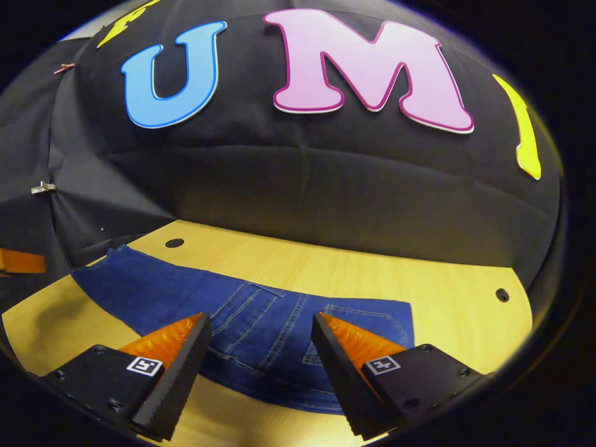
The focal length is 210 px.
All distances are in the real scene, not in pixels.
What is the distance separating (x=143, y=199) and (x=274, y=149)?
1.621ft

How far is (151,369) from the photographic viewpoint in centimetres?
4.9

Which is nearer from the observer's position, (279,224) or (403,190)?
(403,190)

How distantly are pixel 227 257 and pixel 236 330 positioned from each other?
0.229 metres

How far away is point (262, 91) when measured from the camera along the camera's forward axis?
29.1cm

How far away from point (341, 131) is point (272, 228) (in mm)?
303

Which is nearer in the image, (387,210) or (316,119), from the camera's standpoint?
(316,119)

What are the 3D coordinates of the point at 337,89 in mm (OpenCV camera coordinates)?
(77, -245, 267)

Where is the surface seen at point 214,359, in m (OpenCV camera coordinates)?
(-0.097, 0.201, 0.195)

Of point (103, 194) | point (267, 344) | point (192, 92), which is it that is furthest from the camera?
point (103, 194)

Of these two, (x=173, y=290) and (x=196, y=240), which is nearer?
(x=173, y=290)

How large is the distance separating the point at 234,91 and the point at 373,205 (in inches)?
14.17

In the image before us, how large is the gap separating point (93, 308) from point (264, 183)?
0.459 metres

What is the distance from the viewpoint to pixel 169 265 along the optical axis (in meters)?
0.379

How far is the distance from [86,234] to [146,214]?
0.349 meters

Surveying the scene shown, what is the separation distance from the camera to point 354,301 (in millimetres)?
332

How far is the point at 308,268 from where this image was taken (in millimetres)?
437

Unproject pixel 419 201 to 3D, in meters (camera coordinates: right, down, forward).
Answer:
(0.239, -0.049, 0.353)

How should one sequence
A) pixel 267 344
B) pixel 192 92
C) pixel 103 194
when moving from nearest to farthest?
pixel 267 344 < pixel 192 92 < pixel 103 194

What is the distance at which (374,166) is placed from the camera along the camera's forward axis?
33.7cm

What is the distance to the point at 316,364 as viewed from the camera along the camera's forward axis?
20.8 cm

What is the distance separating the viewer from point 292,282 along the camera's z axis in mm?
389

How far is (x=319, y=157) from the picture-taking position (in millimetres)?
352
